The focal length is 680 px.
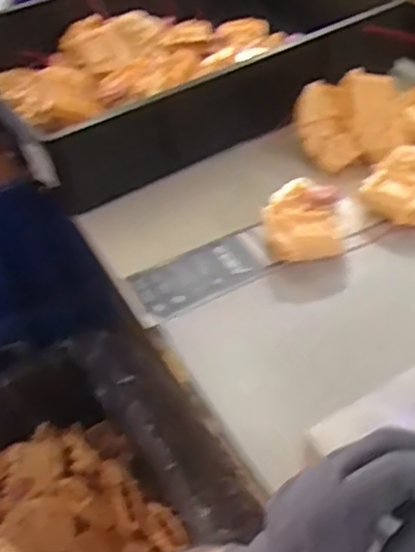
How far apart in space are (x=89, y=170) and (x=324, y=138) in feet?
0.803

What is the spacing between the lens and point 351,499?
31.0cm

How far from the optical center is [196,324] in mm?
586

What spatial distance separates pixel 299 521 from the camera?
0.319 metres

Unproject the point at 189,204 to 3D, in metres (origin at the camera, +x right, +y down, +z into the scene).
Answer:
(-0.019, -0.075, 0.709)

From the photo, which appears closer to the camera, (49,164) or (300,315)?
(300,315)

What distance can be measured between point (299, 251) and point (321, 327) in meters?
0.072

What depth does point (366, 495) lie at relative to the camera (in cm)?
30.9

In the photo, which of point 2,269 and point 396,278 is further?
point 2,269

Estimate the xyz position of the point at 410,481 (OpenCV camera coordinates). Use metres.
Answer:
(0.092, 0.093, 0.308)

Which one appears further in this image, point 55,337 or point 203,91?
point 55,337

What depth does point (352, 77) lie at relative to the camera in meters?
0.712

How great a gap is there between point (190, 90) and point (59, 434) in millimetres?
544

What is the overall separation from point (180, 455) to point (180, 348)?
294 mm

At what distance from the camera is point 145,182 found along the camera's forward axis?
2.422 ft

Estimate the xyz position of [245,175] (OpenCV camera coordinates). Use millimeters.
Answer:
(41, -109, 730)

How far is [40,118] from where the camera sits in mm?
743

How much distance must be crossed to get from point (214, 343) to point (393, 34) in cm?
46.1

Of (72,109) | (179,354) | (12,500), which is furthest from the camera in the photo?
(12,500)

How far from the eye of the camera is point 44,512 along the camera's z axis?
0.907m

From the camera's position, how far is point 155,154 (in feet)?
2.376

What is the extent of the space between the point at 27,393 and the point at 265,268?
487 mm

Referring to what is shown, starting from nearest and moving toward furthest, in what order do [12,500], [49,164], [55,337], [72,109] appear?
[49,164]
[72,109]
[12,500]
[55,337]
